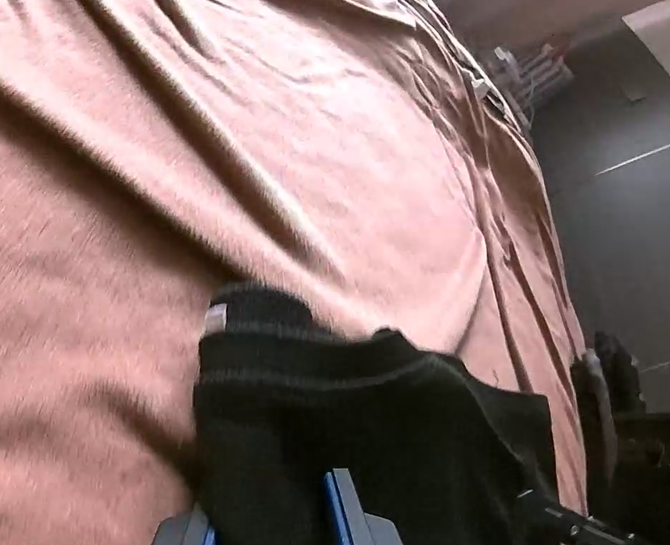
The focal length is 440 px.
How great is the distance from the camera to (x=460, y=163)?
0.395m

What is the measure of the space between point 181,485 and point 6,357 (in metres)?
0.051

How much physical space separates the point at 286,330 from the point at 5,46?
131mm

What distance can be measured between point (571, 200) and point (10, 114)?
1.602 metres

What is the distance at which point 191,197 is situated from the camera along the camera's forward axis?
13.0 centimetres

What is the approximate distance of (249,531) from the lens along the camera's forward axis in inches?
3.23

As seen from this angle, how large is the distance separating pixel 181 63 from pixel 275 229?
3.32 inches

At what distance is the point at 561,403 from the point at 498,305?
15.7 cm

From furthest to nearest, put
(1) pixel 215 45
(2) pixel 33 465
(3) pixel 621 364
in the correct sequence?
(3) pixel 621 364 → (1) pixel 215 45 → (2) pixel 33 465

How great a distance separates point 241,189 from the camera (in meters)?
0.148

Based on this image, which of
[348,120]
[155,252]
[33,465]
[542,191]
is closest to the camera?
[33,465]

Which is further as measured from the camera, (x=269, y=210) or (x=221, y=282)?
(x=269, y=210)

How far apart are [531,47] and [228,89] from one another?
1609 millimetres

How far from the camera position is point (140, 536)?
3.00 inches

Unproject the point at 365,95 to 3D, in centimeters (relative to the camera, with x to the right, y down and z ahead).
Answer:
(2.4, -12.5, 29.1)

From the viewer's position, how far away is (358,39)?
0.337 meters

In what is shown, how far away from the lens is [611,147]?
4.290ft

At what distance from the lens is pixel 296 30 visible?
0.263 metres

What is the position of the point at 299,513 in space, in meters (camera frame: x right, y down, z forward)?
(-0.007, 0.056, 0.091)

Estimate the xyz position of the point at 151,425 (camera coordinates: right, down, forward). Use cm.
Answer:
(-4.3, 3.5, 9.1)

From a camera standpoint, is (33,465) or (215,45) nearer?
(33,465)

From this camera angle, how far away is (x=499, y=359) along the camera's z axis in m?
0.277

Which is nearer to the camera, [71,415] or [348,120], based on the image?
[71,415]
